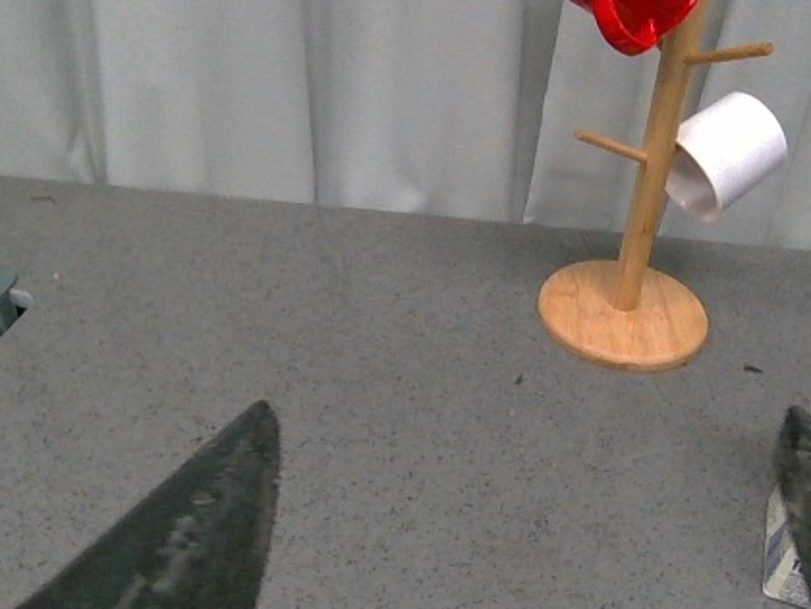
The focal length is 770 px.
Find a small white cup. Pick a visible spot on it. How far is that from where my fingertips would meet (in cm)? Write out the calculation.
Where the fingertips would meet: pixel (516, 451), depth ≈ 10.2 cm
Small white cup: pixel (730, 145), depth ≈ 51.1 cm
Forward = object depth - fingertip depth = 51.1 - 10.2 = 40.9 cm
Right of the fingertips ≈ 17.8 cm
Down from the fingertips ≈ -11.6 cm
Distance = sqrt(forward^2 + right^2 + down^2) = sqrt(40.9^2 + 17.8^2 + (-11.6)^2) = 46.1 cm
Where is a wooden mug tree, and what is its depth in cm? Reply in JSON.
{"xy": [618, 314], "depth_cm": 58.9}
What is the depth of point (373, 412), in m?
0.502
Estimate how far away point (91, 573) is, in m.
0.069
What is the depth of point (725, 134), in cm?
51.2
